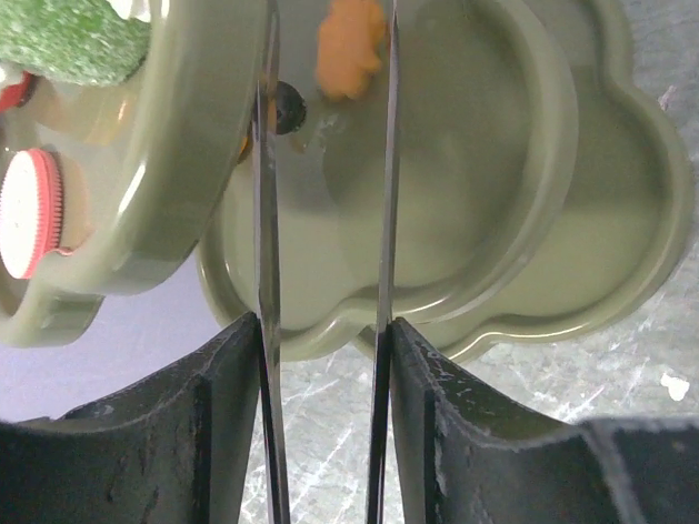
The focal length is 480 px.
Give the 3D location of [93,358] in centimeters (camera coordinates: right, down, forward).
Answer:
(-20.3, 7.6, 37.6)

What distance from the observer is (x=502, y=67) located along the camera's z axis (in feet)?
0.546

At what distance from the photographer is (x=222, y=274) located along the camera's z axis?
278mm

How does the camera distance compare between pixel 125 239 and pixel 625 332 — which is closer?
pixel 125 239

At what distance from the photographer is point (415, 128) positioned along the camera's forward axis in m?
0.196

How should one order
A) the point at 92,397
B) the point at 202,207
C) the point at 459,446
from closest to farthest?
the point at 459,446, the point at 202,207, the point at 92,397

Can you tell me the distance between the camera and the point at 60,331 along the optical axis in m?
0.144

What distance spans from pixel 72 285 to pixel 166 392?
50mm

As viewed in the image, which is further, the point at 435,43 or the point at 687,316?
the point at 687,316

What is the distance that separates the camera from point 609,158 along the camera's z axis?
0.865ft

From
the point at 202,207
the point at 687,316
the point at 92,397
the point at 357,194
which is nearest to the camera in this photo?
the point at 202,207

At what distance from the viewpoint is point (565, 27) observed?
11.23 inches

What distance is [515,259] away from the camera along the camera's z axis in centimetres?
16.3

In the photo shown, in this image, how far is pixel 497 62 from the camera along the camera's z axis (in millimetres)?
169

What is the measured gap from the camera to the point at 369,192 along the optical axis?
21.2 cm

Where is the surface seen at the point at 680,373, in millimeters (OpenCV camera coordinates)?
(168, 57, 241)

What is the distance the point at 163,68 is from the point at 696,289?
26.4 centimetres

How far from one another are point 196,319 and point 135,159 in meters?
0.370

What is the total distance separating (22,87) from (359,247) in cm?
14.2

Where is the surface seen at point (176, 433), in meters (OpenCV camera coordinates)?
(-0.030, 0.029, 0.081)

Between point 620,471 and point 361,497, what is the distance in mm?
368

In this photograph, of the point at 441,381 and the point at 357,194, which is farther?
the point at 357,194
